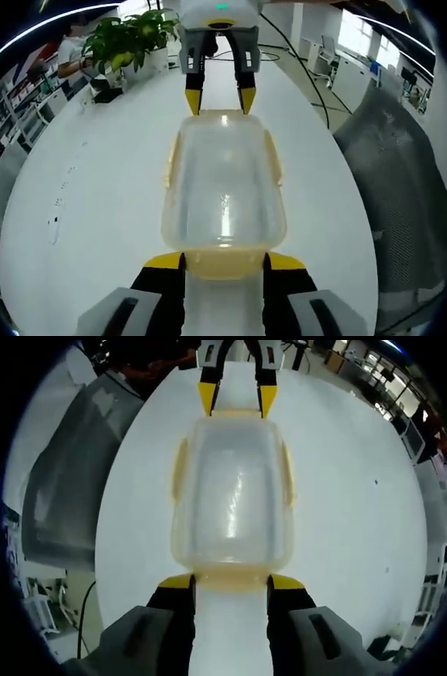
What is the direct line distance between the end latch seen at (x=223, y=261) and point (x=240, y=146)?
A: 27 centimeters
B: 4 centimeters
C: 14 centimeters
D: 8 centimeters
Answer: C
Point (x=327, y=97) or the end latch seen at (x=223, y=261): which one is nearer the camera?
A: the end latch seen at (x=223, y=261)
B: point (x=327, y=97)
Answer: A
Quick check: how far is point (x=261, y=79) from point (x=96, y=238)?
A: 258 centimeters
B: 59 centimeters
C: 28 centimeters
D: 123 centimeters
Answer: B
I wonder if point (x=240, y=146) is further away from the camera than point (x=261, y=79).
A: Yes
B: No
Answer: B
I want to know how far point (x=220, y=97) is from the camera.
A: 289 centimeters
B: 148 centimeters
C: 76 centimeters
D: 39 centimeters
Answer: D
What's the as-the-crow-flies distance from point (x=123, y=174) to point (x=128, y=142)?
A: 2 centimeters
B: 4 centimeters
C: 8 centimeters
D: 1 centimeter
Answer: C
